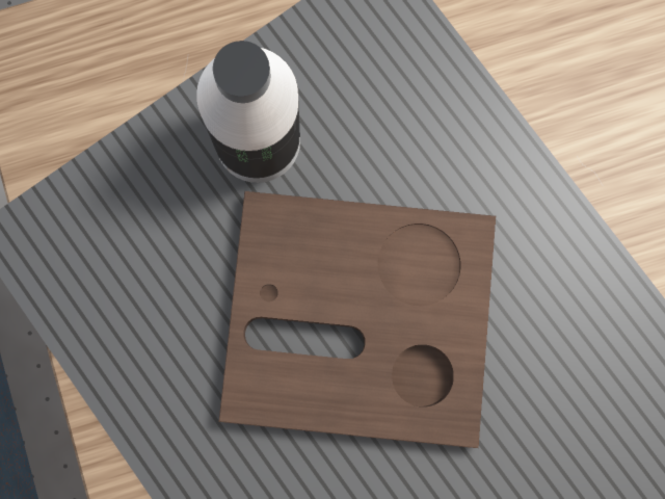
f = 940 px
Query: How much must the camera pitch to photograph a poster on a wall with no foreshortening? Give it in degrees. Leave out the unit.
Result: 82
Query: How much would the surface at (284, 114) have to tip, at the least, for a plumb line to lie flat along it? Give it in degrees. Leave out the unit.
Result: 27
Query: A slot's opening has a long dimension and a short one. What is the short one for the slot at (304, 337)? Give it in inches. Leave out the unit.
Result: 0.8
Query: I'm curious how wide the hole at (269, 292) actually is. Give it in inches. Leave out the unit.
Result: 0.5
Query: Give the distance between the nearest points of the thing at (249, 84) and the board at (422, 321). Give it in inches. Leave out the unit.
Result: 0.4
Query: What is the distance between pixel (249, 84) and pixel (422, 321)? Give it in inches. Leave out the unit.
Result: 8.1
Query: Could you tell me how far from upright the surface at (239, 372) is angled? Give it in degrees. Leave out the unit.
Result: 90
